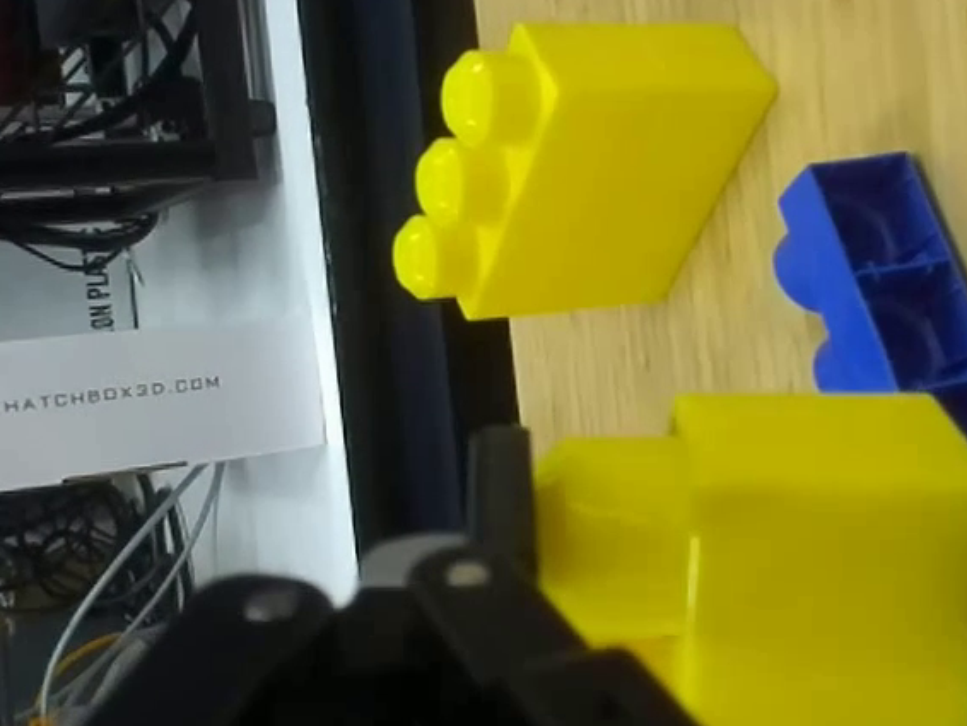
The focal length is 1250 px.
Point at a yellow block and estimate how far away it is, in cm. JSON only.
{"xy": [602, 115], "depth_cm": 36.6}
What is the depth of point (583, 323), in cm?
51.6
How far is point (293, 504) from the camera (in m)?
0.779
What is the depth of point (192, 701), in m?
0.101
